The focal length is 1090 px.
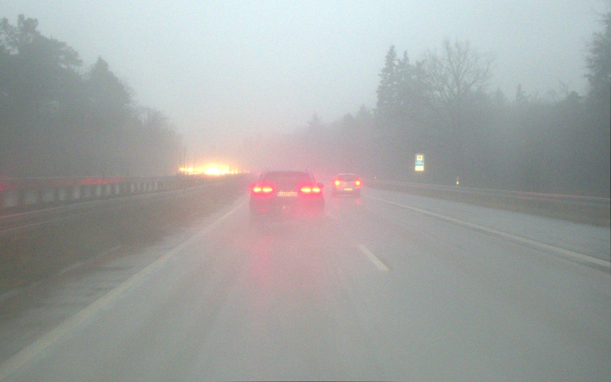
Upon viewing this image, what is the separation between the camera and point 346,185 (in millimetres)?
64625

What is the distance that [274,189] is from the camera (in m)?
25.6

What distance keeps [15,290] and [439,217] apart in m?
68.4

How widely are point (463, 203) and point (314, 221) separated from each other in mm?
54703

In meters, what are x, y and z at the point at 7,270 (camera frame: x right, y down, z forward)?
(-3.44, 0.96, 12.68)

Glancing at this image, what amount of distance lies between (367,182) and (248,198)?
1545 inches

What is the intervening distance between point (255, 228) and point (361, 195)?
39279mm

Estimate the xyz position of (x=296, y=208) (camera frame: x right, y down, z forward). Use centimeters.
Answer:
(-17, 50, 2567)

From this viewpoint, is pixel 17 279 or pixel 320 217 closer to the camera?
pixel 17 279

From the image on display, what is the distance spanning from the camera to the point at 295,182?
84.3 ft

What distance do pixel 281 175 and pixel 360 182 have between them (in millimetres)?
39128

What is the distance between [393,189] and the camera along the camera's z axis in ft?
262

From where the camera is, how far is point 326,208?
1011 inches

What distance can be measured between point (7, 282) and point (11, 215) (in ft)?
13.7

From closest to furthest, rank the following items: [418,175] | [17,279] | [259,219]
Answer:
[17,279] → [259,219] → [418,175]

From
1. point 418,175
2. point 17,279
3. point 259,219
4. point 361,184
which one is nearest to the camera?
point 17,279

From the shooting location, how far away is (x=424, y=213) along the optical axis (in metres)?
79.6

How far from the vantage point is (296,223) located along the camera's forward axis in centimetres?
2573

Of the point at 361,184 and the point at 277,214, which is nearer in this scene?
the point at 277,214

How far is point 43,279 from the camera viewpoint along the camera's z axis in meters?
13.2

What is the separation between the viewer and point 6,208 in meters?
16.7

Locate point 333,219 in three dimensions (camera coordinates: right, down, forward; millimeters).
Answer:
(699, 764, 25725)

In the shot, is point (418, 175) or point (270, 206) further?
point (418, 175)
